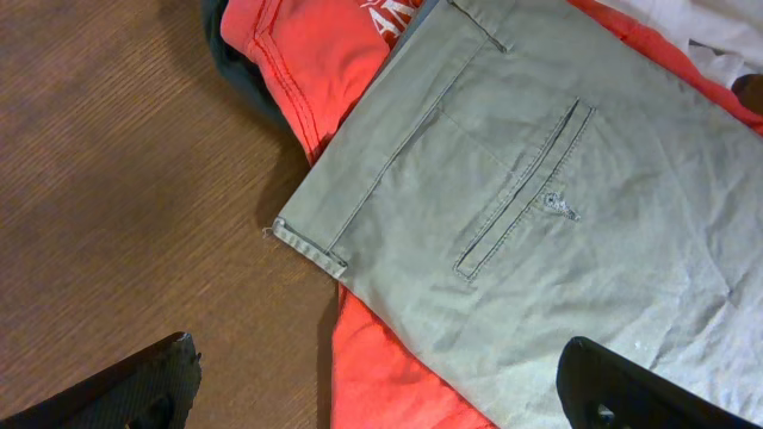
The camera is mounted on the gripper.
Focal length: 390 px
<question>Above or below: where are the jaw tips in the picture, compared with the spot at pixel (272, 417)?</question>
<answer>above</answer>
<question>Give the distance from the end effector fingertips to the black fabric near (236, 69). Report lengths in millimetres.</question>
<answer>182 mm</answer>
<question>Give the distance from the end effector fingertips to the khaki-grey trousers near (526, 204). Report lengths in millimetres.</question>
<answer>175 mm</answer>
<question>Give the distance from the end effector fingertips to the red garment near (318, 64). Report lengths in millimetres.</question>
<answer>169 mm</answer>
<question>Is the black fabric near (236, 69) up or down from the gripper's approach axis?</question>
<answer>up</answer>
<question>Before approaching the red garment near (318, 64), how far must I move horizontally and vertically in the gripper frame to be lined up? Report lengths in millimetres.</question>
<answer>left 34 mm, then up 57 mm</answer>
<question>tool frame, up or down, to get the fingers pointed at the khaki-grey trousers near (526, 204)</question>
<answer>down</answer>
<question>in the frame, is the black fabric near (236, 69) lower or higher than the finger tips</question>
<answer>higher</answer>
